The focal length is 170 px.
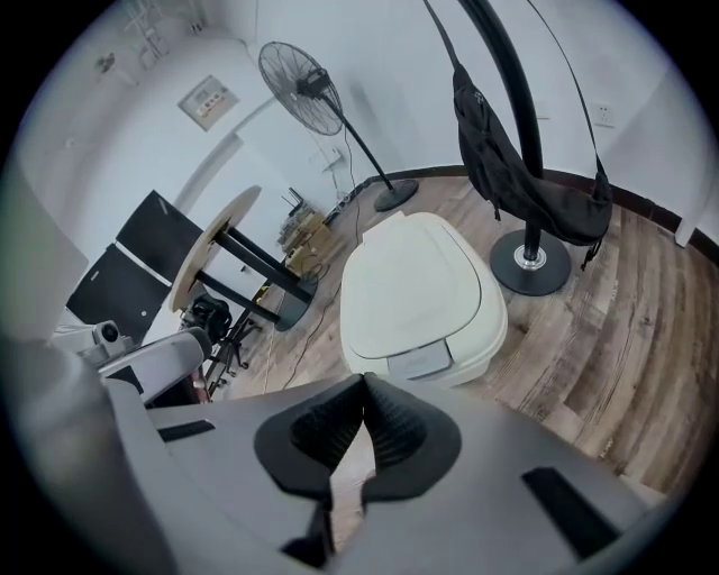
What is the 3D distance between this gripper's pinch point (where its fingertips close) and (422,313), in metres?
0.125

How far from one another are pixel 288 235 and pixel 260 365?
1421 mm

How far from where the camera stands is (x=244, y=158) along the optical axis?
148.7 cm

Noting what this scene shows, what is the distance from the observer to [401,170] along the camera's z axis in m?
1.491

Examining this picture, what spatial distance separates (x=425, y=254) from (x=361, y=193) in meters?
2.245

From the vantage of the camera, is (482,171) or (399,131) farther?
(399,131)

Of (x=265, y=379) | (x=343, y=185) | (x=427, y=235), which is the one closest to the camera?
(x=427, y=235)

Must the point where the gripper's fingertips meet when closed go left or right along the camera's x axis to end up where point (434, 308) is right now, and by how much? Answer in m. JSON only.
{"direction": "right", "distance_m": 0.095}

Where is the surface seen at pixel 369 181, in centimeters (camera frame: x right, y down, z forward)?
(13.2, -148.2, 213.8)

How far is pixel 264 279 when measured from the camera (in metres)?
2.236

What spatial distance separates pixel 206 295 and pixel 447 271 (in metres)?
2.042

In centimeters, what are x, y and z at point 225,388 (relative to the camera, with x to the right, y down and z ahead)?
(-160.3, 119.3, 155.7)

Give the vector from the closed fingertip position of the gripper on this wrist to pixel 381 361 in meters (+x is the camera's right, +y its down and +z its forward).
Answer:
(0.034, 0.037, 0.094)

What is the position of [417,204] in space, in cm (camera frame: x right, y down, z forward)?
(43.2, -62.3, 116.7)

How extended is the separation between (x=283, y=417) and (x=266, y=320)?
192.6cm

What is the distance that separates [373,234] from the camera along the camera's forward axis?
0.378 meters

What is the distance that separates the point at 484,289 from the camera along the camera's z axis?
16.8 cm

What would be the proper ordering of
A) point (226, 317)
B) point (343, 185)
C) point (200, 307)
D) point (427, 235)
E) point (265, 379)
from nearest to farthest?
1. point (427, 235)
2. point (265, 379)
3. point (200, 307)
4. point (226, 317)
5. point (343, 185)

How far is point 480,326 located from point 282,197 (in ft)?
7.617

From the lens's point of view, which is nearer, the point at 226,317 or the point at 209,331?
the point at 209,331

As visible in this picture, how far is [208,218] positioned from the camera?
1609 millimetres

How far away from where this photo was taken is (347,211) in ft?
6.633

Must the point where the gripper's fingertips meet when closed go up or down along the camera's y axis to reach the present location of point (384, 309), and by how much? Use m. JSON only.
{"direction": "up", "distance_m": 0.024}

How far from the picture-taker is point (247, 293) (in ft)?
7.245

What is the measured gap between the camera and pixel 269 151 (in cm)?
154.7

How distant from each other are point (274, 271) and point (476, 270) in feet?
4.078

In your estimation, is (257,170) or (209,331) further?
(257,170)
